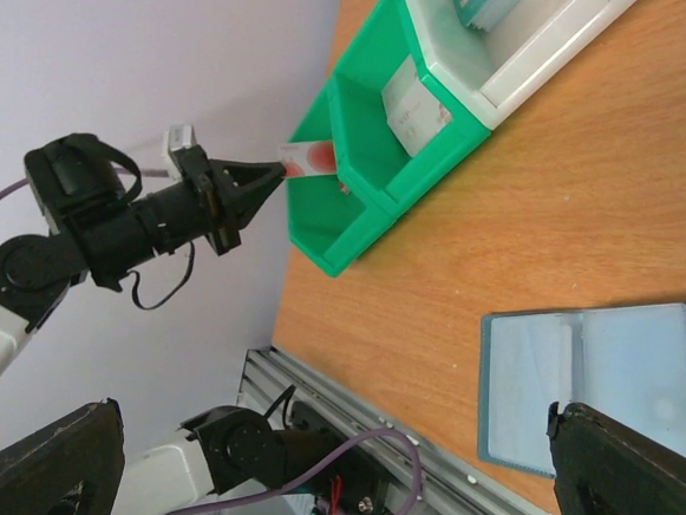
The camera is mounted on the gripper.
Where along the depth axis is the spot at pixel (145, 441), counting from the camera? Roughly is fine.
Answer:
70 cm
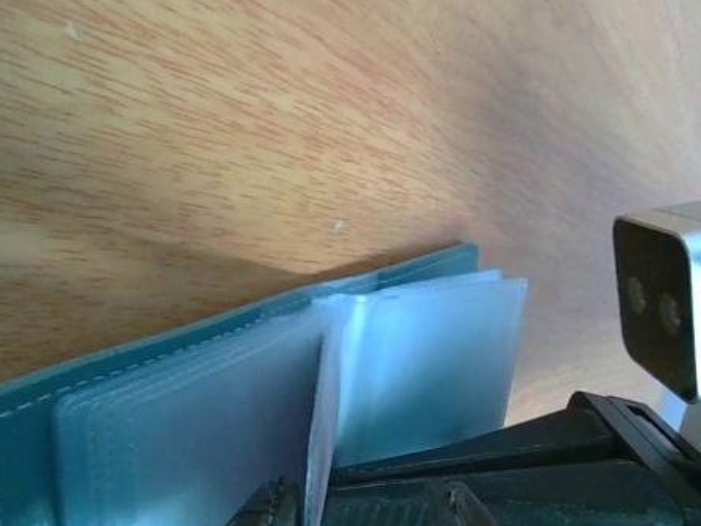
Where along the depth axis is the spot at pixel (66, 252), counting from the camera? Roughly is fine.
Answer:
10 cm
